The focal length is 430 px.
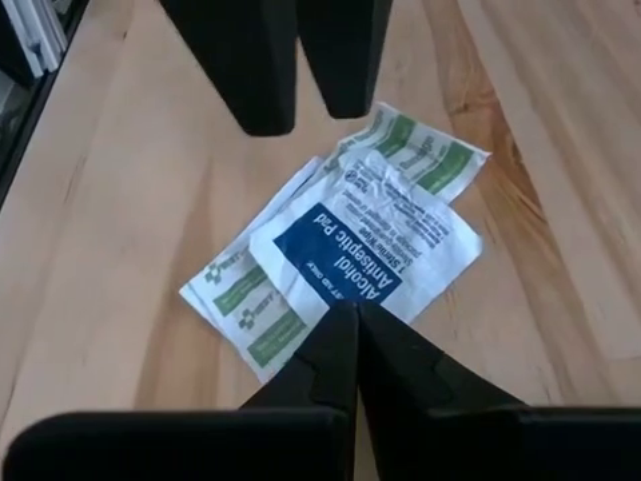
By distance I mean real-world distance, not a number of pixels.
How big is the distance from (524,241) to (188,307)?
0.09 meters

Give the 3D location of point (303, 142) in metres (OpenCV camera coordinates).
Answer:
(-0.005, -0.032, 0.141)

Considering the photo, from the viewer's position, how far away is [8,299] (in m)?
0.16

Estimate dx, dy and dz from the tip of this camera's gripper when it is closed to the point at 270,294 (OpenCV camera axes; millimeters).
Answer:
(-23, -4, 5)

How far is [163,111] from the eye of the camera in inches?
7.02

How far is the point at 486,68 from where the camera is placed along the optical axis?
5.11 inches

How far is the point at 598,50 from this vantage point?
0.392ft

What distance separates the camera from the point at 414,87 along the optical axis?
136mm

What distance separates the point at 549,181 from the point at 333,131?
65 millimetres

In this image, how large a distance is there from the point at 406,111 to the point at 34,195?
0.521ft

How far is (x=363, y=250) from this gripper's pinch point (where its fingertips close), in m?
0.02

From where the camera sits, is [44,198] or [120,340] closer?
[120,340]

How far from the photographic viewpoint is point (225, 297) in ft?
0.39

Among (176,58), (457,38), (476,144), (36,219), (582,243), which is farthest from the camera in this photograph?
(176,58)

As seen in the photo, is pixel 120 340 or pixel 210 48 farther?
pixel 120 340

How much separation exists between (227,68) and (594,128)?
0.09m

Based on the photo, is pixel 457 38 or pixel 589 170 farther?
pixel 457 38

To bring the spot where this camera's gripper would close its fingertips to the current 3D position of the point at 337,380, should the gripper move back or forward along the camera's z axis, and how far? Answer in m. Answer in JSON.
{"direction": "back", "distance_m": 0.044}

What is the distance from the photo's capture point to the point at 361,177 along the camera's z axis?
0.393 ft

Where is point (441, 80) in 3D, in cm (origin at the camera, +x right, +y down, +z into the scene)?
(3.8, -5.0, 13.4)

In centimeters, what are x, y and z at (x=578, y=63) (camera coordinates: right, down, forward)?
(7.2, -4.9, 12.0)

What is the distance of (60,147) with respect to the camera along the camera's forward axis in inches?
7.64

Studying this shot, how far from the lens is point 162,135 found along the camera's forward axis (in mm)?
170

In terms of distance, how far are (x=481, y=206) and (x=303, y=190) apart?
0.05 metres

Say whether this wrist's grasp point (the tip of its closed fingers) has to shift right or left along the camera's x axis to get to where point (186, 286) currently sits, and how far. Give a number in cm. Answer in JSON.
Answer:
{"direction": "left", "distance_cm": 4.9}

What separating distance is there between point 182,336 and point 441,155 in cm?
8.8

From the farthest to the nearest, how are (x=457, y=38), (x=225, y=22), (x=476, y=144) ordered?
1. (x=457, y=38)
2. (x=476, y=144)
3. (x=225, y=22)
